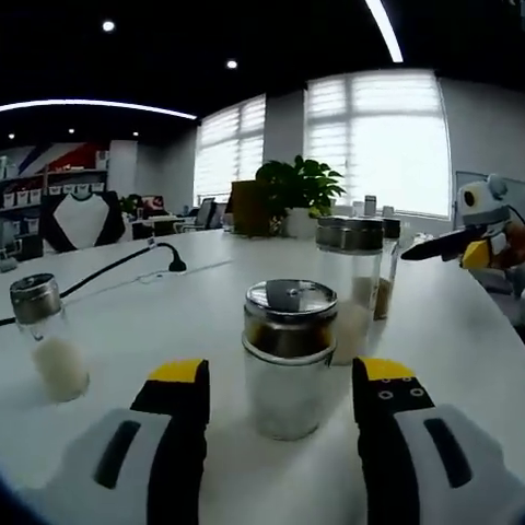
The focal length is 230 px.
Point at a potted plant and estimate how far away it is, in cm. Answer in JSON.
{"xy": [301, 188], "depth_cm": 91.4}
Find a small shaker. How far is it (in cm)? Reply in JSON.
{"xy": [289, 312], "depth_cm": 8.7}
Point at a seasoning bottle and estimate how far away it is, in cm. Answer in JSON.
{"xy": [349, 241], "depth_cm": 15.5}
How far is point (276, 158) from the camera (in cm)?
280.5
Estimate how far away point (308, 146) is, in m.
2.57
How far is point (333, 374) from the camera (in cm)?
16.7
